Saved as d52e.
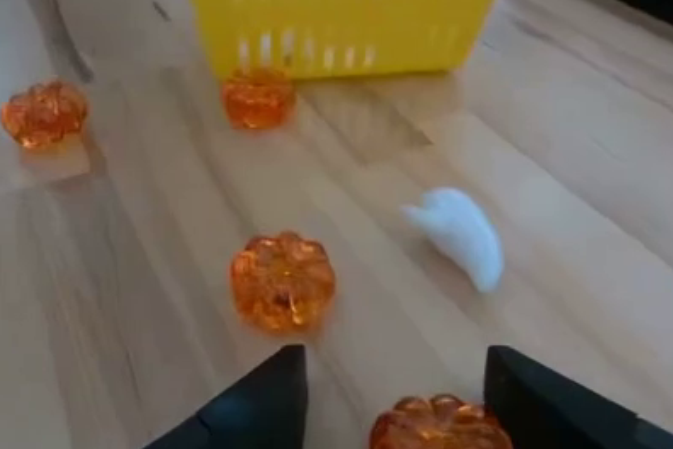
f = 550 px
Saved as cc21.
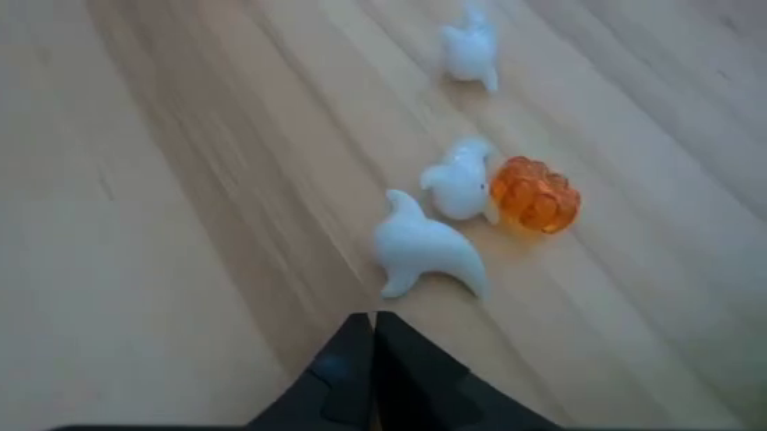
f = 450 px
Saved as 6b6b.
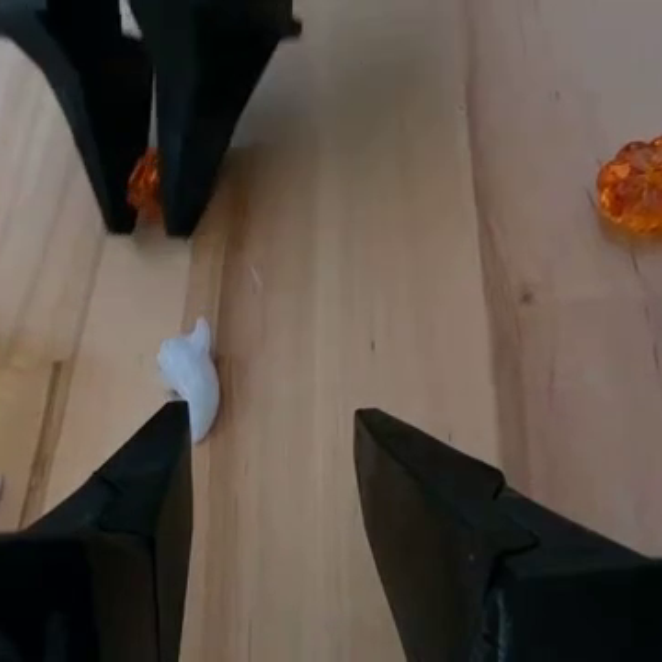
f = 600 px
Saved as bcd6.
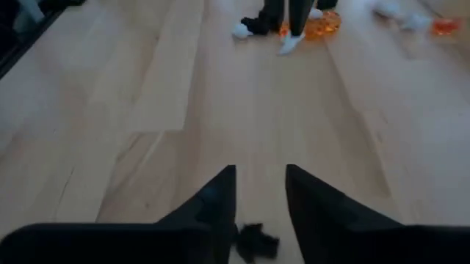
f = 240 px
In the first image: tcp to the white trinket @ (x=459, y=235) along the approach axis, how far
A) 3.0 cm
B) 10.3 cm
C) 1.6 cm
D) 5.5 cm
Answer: A
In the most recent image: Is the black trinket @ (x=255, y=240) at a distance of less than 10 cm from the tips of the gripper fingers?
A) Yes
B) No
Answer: A
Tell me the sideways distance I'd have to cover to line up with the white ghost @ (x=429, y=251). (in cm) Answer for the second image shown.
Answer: right by 1.6 cm
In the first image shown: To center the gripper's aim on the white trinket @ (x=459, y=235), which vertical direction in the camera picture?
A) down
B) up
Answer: B
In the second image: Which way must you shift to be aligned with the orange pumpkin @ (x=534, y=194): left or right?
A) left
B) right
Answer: B
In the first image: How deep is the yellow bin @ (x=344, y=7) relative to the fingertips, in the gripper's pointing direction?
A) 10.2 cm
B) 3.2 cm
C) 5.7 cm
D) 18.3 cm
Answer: A
